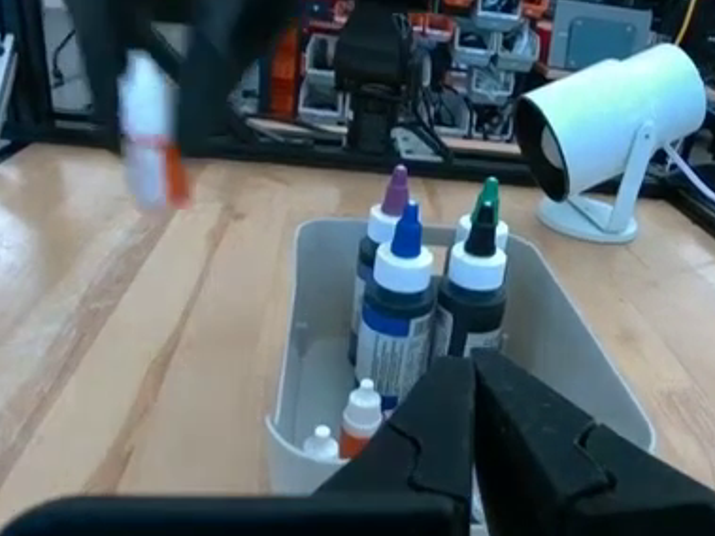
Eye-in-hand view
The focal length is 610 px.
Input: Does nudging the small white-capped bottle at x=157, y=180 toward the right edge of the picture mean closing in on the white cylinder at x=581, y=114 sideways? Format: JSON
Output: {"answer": "yes"}
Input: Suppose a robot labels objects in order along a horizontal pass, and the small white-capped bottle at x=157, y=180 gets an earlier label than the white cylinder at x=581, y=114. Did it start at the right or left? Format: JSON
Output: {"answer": "left"}
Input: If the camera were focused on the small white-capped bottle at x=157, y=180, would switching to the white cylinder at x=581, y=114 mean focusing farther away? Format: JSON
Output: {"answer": "yes"}
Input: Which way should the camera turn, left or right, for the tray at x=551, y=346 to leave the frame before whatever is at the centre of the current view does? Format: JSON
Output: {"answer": "left"}
